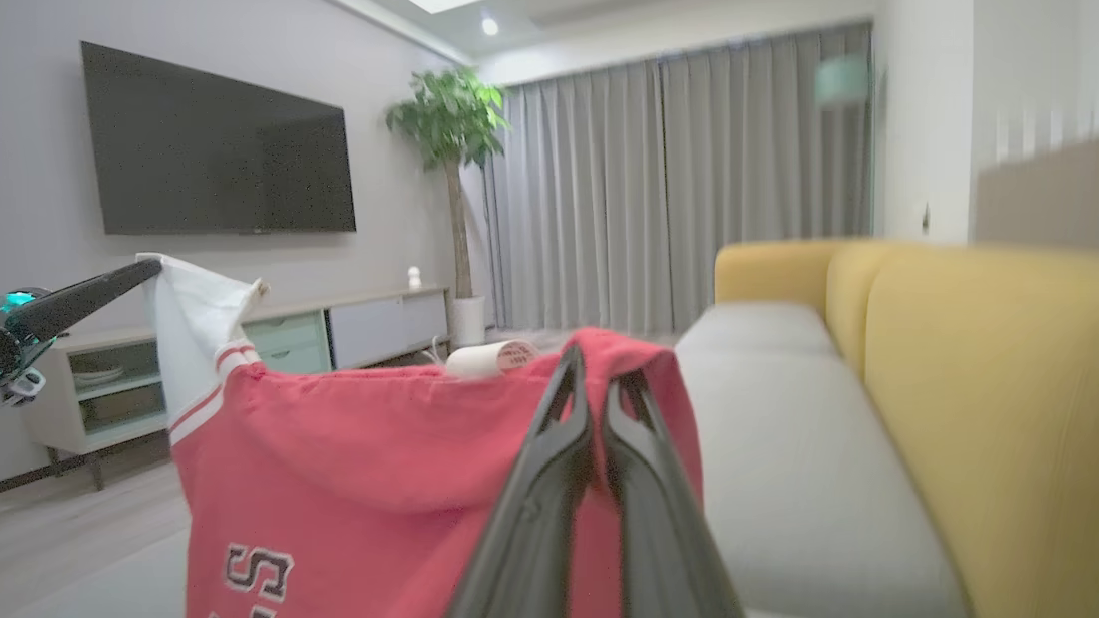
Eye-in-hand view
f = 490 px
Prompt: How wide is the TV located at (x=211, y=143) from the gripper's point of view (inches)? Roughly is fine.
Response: Close to 28 inches.

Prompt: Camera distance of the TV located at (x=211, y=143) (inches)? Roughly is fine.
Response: Roughly 84 inches from the viewpoint.

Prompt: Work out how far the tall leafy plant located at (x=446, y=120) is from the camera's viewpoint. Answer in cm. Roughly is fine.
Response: It's 329 centimeters away.

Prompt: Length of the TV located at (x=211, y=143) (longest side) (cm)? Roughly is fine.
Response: I'd guess 118 centimeters.

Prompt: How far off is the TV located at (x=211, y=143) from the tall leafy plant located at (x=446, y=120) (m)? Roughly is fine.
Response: approx 1.47 meters

